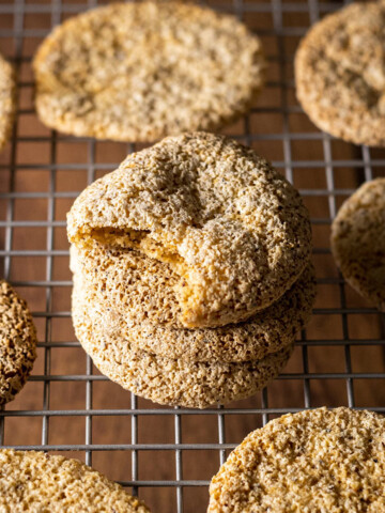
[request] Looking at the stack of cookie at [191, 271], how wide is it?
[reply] 7.0 cm.
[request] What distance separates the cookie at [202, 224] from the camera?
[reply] 31.5 cm.
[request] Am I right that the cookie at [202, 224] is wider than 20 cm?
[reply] Nope.
